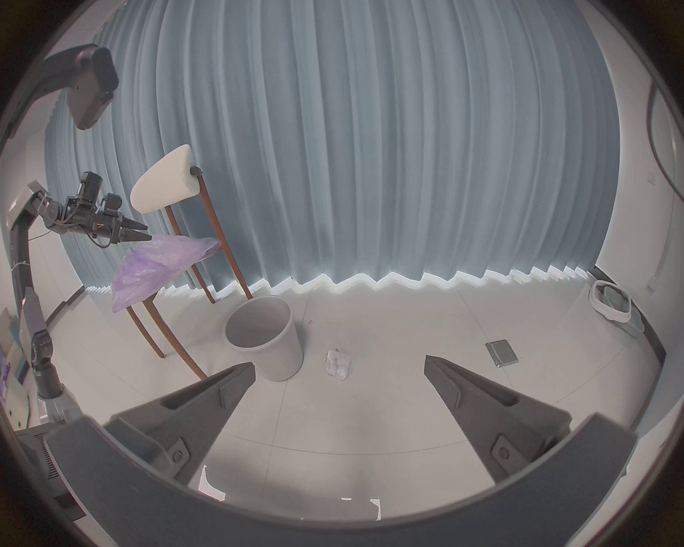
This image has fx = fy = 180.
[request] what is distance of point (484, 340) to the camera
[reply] ~631 mm.
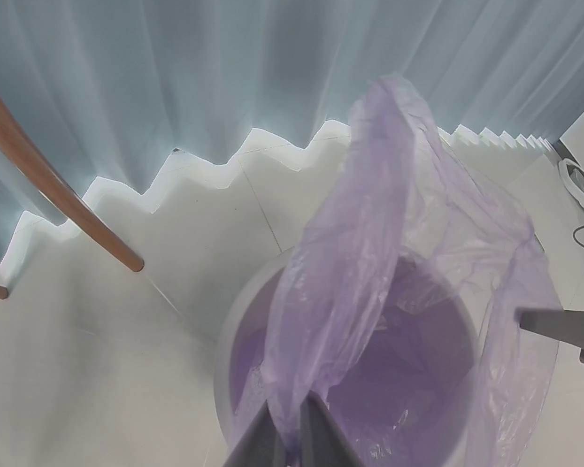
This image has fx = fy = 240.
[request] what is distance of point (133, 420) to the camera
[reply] ~267 mm.
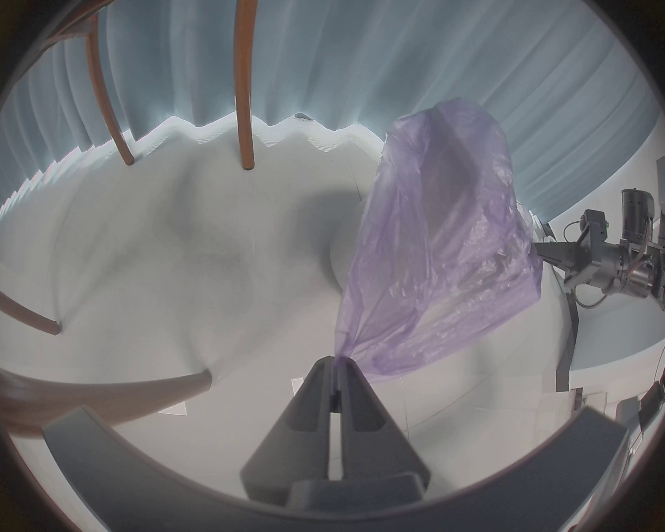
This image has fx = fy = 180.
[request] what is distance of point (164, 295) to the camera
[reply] ~227 mm.
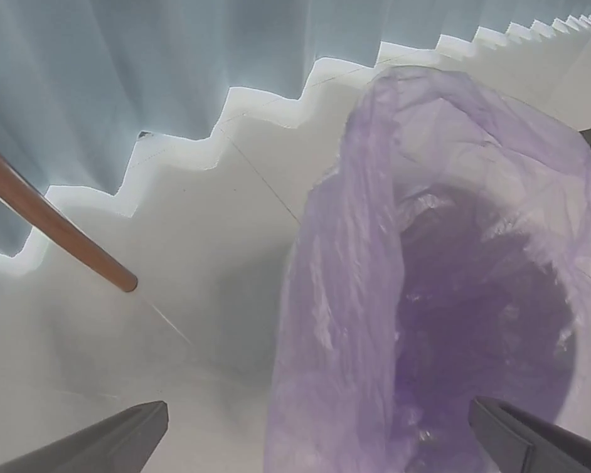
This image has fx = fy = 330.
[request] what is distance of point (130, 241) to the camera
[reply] ~482 mm.
